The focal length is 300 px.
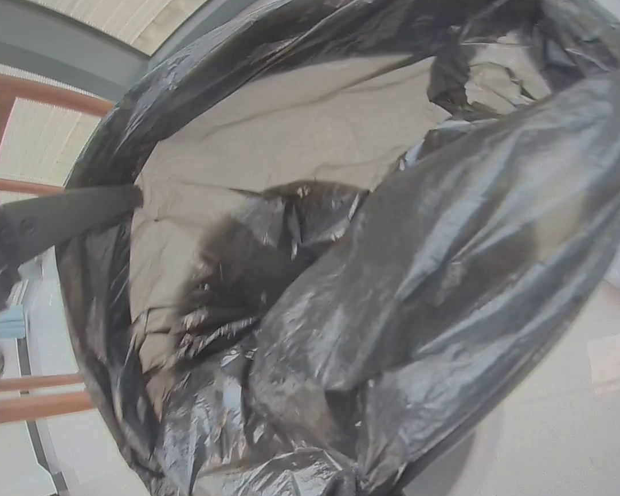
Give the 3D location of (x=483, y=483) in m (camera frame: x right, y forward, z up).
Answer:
(0.211, 0.249, -0.286)

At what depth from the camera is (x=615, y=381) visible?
0.196 m

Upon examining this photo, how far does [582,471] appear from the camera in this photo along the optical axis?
0.611ft

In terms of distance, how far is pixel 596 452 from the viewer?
18.4 centimetres

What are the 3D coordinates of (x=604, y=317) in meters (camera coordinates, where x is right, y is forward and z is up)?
(0.323, 0.221, -0.058)

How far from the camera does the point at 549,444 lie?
220 millimetres

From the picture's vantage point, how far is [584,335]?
23.0cm

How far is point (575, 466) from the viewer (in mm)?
193

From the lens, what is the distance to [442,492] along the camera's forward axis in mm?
272

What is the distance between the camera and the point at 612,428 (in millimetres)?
182

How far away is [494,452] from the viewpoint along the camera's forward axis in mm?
253

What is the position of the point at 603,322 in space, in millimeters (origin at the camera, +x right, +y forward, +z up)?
(322, 220, -64)
